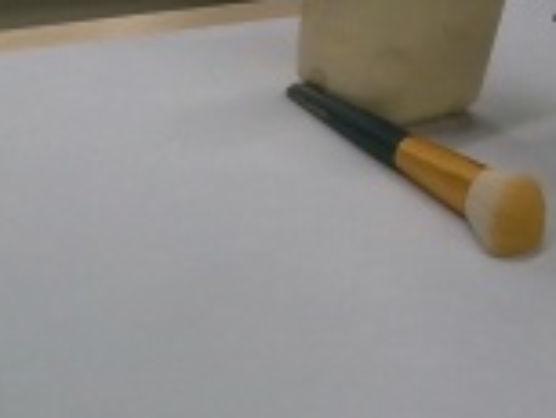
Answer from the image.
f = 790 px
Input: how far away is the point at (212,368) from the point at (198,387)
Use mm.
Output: 10 mm.
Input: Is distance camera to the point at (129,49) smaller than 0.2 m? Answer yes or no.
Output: No.
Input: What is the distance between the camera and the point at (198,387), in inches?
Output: 8.9 in.
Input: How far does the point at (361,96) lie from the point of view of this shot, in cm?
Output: 39.8 cm.
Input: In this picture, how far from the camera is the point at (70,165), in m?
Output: 0.338 m.
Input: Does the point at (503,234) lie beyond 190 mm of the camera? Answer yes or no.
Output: Yes.
